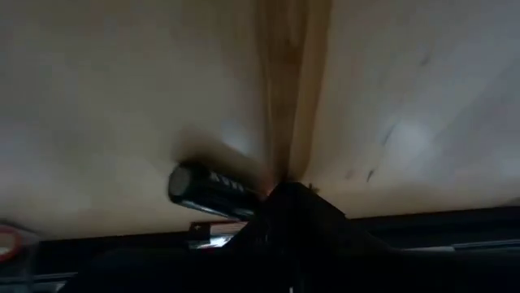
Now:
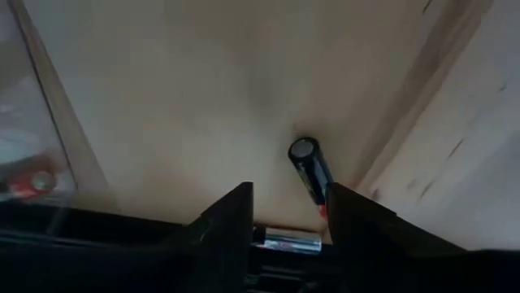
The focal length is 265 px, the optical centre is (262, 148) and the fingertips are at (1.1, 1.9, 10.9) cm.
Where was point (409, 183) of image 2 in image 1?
[347, 174]
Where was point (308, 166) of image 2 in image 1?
[195, 199]
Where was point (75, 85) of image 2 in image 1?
out of view
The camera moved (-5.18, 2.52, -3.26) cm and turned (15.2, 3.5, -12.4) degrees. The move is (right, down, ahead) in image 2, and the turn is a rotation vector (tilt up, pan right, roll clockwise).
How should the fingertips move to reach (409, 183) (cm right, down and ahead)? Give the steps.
Same point in image 1: (347, 174)
Lens distortion: small
With the camera's turn undone = (347, 174) rotated by (-15.2, -3.5, 12.4) degrees = (319, 265)
Disparity in x = 319 − 409 = -90 px
Pixels from centre = 319 − 262 = 57 px
Depth = (focal length × move right − pixels from centre × move ahead) / disparity = (265 × (-5.18) − 57 × (-3.26)) / (-90) = (-1372.7 − (-185.82)) / (-90) = -1186.88 / (-90) = 13.2 cm
Right of the camera ≈ 7.5 cm
Down from the camera ≈ 1.8 cm
Offset = (right, down, depth) − fingertips = (7.5, 1.8, 13.2) − (1.1, 1.9, 10.9) = (6.4, -0.1, 2.3) cm
Is that point where the fingertips would close? no
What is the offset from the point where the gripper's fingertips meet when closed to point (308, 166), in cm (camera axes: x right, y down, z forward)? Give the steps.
Same point in image 1: (195, 199)
Lens distortion: small
With the camera's turn undone = (195, 199) rotated by (-15.2, -3.5, 12.4) degrees = (152, 259)
Disparity in x = 152 − 308 = -156 px
Pixels from centre = 152 − 262 = -110 px
Depth = (focal length × move right − pixels from centre × move ahead) / disparity = (265 × (-5.18) − (-110) × (-3.26)) / (-156) = (-1372.7 − 358.6) / (-156) = -1731.3 / (-156) = 11.1 cm
Right of the camera = (x − centre x) × depth / focal length = (308 − 262) × 11.1 / 265 = 1.9 cm
Down from the camera = (y − centre y) × depth / focal length = (166 − 148) × 11.1 / 265 = 0.8 cm
Offset = (right, down, depth) − fingertips = (1.9, 0.8, 11.1) − (1.1, 1.9, 10.9) = (0.8, -1.1, 0.2) cm
Is that point where the fingertips would close? maybe
